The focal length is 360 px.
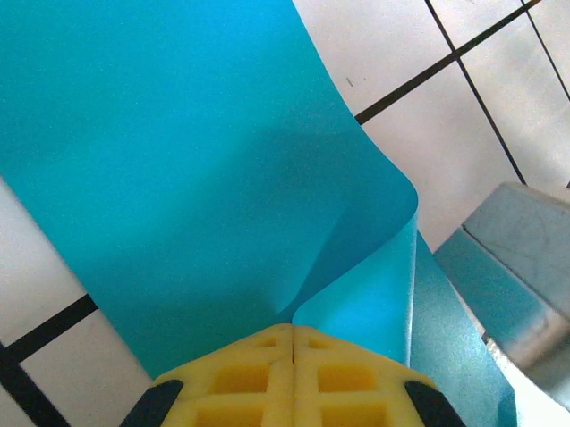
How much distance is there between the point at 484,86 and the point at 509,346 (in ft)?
0.546

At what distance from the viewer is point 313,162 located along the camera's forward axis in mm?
112

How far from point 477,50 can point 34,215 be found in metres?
0.204

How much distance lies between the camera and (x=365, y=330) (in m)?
0.106

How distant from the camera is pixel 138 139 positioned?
0.087 m

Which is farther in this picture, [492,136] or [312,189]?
[492,136]

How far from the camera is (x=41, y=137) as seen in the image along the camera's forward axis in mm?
76

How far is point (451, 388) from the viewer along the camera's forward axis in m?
0.124

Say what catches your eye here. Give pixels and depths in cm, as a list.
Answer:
- paper [195,160]: 9.3 cm

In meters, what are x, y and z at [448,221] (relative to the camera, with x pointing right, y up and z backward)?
(0.066, -0.003, -0.143)

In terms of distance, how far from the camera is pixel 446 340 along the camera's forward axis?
0.417 ft

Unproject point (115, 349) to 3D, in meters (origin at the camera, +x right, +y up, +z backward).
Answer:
(-0.037, -0.030, -0.076)

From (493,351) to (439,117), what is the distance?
9.9 centimetres

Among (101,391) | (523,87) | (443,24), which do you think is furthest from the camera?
(523,87)

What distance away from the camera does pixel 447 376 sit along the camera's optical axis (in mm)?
124

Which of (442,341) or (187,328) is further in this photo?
(442,341)

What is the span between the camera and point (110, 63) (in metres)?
0.087
